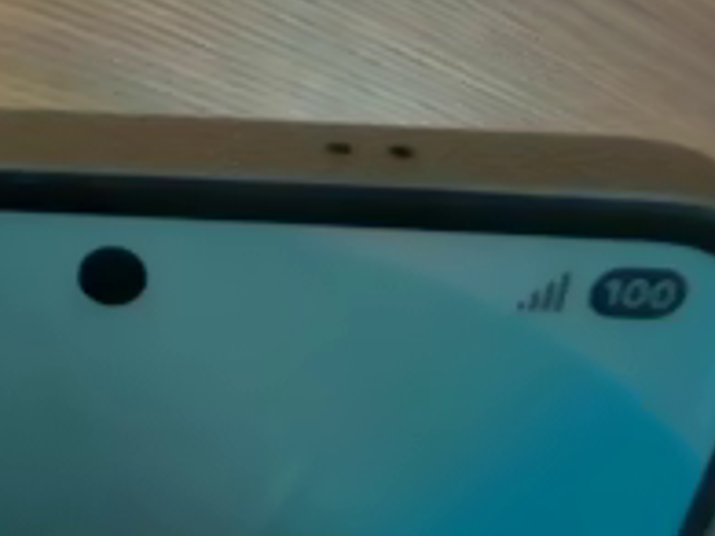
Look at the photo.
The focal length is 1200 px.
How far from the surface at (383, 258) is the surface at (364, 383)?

0.8 centimeters.

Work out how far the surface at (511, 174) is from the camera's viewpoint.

6.6 centimeters.

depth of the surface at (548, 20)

29.4 centimeters.

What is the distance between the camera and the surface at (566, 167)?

6.8 centimeters.

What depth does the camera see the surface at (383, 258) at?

6.4 centimeters.

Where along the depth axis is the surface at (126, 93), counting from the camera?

23.5 centimeters.

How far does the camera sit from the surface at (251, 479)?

7.0 centimeters.

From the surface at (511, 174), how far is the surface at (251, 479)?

2.3 centimeters.

